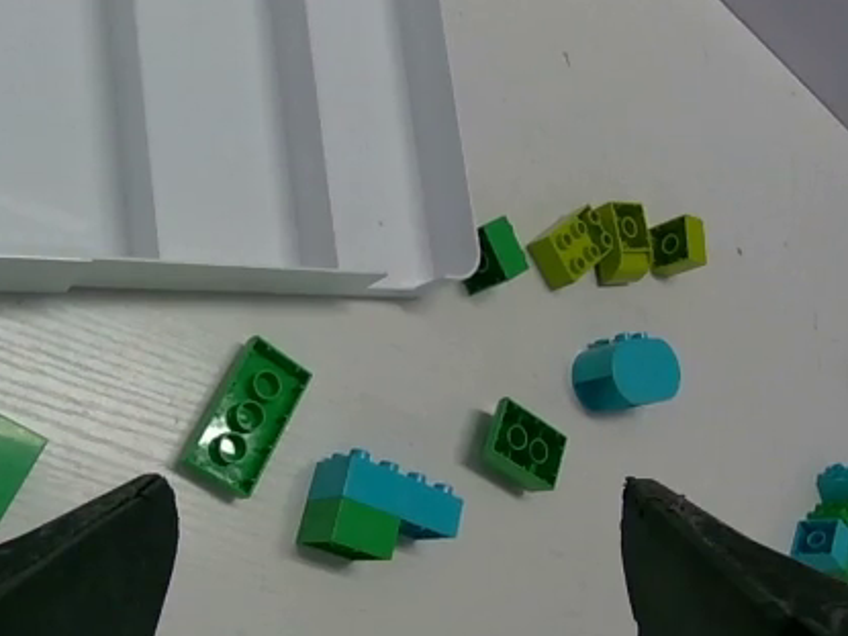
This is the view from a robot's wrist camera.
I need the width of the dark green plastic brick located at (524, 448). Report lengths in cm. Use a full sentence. To fit around the dark green plastic brick located at (524, 448), the fingers should spread 3.6cm.
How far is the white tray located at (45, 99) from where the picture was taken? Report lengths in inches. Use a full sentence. The white tray located at (45, 99) lies at roughly 12.6in from the camera.
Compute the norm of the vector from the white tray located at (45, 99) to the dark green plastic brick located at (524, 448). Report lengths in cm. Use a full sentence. The distance from the white tray located at (45, 99) to the dark green plastic brick located at (524, 448) is 27.2cm.
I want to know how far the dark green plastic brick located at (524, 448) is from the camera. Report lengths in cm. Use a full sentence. The z-distance from the camera to the dark green plastic brick located at (524, 448) is 42.3cm.
